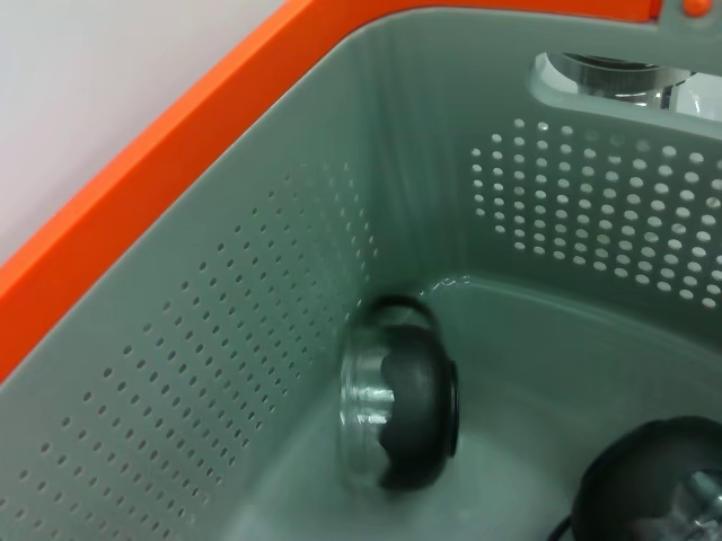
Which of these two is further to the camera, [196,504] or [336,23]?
[196,504]

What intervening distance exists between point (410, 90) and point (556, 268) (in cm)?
12.5

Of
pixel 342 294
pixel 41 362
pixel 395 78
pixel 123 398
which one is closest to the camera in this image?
pixel 41 362

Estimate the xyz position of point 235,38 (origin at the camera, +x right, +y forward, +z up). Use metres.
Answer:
(-0.048, 0.280, 0.096)

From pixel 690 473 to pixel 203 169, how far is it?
0.201m

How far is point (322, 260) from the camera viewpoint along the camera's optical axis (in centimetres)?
32.3

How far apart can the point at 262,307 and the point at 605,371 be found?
0.174 meters

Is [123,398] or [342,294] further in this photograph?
[342,294]

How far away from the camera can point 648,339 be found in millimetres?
348

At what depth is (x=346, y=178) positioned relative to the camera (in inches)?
12.34

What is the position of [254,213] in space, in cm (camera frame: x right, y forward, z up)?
(-3.9, 27.2, 2.5)

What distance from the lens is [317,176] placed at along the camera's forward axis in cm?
29.6

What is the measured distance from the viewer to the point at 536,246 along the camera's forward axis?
352 millimetres

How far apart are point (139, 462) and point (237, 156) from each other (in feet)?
0.413

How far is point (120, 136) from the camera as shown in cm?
25.4

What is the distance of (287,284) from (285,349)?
0.037 meters

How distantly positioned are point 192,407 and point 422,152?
0.515ft

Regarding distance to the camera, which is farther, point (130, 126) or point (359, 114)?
point (359, 114)

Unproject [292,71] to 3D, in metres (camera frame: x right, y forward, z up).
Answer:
(-0.023, 0.261, 0.077)

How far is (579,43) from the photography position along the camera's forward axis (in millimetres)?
258

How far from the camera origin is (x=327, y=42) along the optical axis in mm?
270

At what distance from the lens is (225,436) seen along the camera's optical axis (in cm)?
31.2

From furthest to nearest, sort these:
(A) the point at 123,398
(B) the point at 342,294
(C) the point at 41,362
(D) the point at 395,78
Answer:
(B) the point at 342,294, (D) the point at 395,78, (A) the point at 123,398, (C) the point at 41,362
